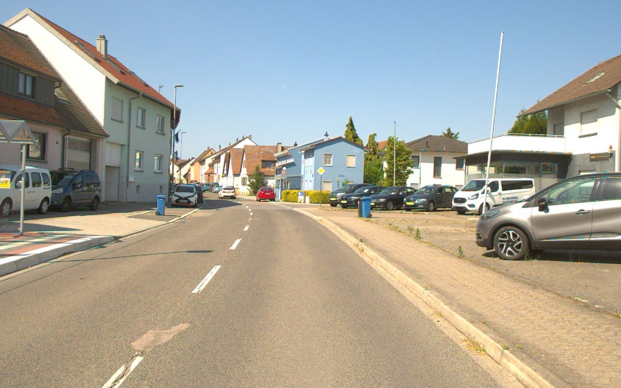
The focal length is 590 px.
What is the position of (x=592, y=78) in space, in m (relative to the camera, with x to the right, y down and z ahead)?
(17.43, -6.77, 36.40)

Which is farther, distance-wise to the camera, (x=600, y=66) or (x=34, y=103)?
(x=600, y=66)

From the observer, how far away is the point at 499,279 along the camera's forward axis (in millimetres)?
9025

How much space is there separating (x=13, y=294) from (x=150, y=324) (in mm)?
3114

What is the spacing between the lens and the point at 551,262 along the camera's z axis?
10.6 meters

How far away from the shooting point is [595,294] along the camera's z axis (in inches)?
295

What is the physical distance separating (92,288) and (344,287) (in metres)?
3.73

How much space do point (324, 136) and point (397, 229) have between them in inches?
2076

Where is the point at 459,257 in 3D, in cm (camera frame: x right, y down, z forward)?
(297, 121, 1181)

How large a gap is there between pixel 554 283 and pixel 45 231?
14.3 m

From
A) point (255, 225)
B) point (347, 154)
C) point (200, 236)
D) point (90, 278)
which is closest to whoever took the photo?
point (90, 278)

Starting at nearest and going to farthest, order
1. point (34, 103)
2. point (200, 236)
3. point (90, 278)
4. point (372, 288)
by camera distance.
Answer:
point (372, 288), point (90, 278), point (200, 236), point (34, 103)

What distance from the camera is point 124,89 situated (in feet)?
123

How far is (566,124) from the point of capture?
36.8m

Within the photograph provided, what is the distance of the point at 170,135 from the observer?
47.6 m

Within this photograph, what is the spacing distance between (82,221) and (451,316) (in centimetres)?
1807

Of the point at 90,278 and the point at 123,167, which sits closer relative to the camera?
the point at 90,278

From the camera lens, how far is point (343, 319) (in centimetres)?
671

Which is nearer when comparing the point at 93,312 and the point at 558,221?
the point at 93,312

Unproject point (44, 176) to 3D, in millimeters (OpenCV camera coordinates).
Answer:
(-10592, -668, 23388)

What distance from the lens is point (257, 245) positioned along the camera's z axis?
49.7 ft

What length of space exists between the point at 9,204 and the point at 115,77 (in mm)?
17305

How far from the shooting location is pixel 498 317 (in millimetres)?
6533
